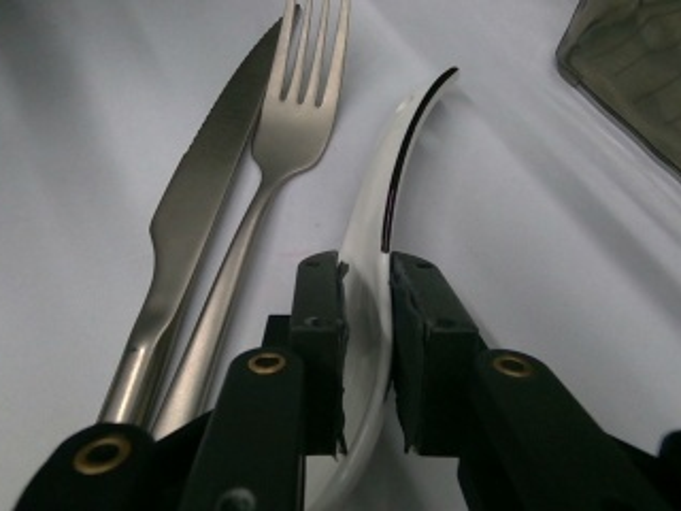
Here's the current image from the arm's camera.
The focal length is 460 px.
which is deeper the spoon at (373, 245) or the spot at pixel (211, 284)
spot at pixel (211, 284)
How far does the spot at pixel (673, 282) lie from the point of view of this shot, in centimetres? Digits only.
11.9
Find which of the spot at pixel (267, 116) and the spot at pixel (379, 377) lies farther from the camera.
spot at pixel (267, 116)
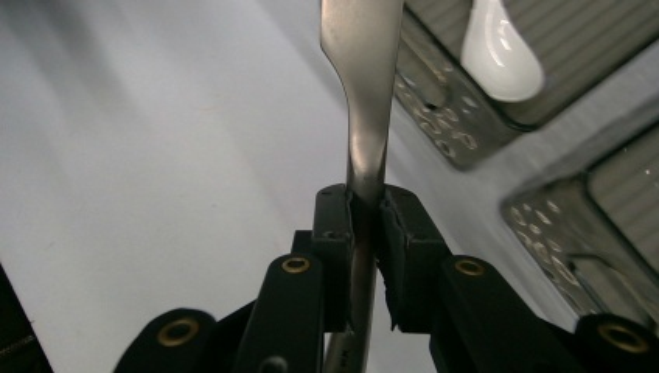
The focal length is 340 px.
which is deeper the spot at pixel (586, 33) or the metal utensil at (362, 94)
spot at pixel (586, 33)
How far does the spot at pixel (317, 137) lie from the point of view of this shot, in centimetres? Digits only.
21.2
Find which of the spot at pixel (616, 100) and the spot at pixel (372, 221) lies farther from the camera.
spot at pixel (616, 100)
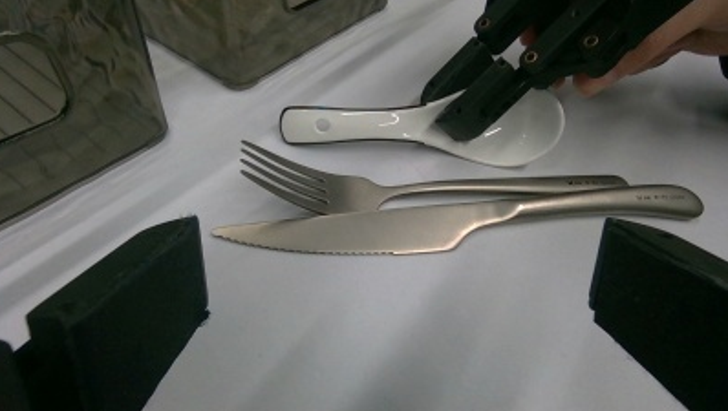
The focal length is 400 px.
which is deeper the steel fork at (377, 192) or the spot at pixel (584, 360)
steel fork at (377, 192)
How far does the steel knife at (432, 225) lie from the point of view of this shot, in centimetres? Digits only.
17.3
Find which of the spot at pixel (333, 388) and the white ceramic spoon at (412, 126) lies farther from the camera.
white ceramic spoon at (412, 126)
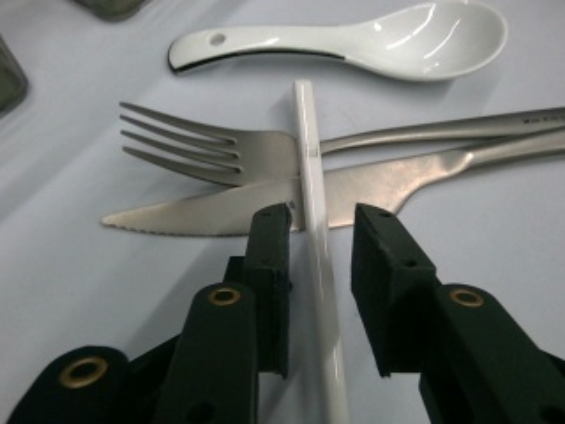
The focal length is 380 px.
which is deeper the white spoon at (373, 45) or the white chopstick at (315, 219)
white spoon
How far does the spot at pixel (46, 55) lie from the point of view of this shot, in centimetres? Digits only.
14.7
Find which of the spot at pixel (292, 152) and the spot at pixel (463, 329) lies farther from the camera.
spot at pixel (292, 152)
